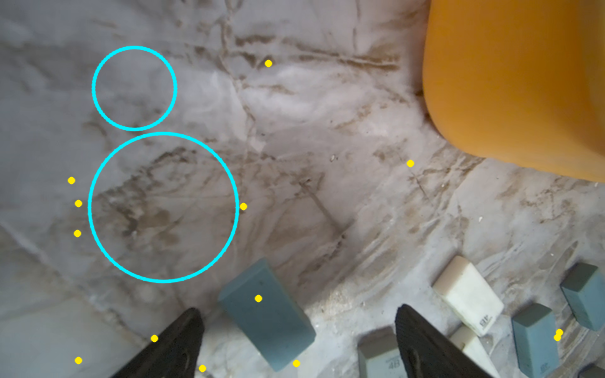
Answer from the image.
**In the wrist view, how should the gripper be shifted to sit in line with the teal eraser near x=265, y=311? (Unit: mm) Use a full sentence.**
Lining the jaws up with the teal eraser near x=265, y=311 requires a translation of 15 millimeters left and 4 millimeters up.

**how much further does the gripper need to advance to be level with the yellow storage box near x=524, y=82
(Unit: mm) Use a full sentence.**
To be level with the yellow storage box near x=524, y=82, the gripper must still advance 11 millimeters.

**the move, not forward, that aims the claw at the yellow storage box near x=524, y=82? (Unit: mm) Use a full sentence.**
The horizontal and vertical correction to target the yellow storage box near x=524, y=82 is 69 millimeters right and 88 millimeters up.

